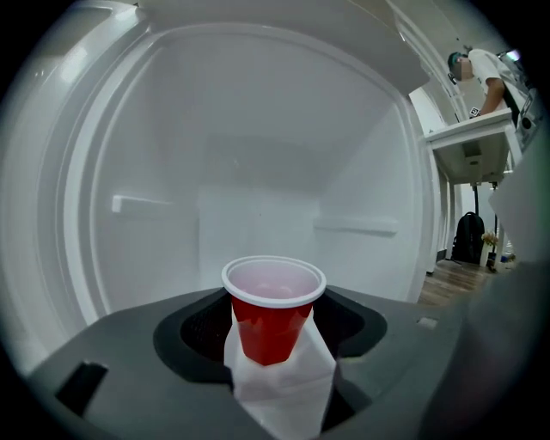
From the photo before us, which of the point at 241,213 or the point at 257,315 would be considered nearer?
the point at 257,315

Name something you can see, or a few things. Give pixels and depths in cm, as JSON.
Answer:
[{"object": "red cup", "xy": [271, 320], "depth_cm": 6.4}]

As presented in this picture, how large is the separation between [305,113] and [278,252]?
21.8 cm

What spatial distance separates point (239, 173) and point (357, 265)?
0.207 meters

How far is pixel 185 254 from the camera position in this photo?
0.577 feet

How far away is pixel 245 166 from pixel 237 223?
0.092 m

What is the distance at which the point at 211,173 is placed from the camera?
0.184 m

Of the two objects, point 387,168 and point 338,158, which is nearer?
point 387,168

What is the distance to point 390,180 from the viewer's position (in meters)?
0.100

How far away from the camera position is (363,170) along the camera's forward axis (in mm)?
133

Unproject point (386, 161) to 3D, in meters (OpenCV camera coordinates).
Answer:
(0.115, -0.059, 0.102)

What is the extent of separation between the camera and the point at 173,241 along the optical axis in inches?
6.70

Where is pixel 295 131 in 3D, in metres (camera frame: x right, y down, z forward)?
(0.032, -0.137, 0.177)

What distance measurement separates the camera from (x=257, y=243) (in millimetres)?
204

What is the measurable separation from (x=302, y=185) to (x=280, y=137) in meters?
0.085

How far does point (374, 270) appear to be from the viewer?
11.0 cm

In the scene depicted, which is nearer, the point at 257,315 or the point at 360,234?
the point at 257,315

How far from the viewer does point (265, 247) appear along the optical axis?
207 millimetres
